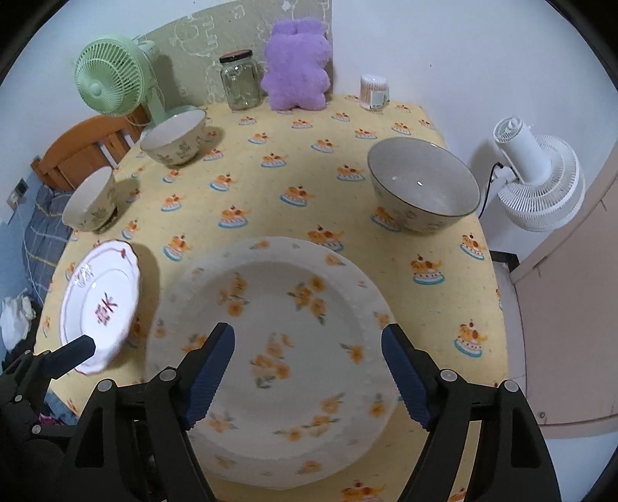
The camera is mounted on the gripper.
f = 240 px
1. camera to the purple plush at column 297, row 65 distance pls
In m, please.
0.332 metres
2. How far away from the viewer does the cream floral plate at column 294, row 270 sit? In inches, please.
7.9 inches
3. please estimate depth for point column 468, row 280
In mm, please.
221 millimetres
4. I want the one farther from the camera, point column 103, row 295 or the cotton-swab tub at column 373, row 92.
The cotton-swab tub at column 373, row 92
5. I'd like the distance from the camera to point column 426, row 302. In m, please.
0.214 metres
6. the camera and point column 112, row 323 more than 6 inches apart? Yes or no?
Yes
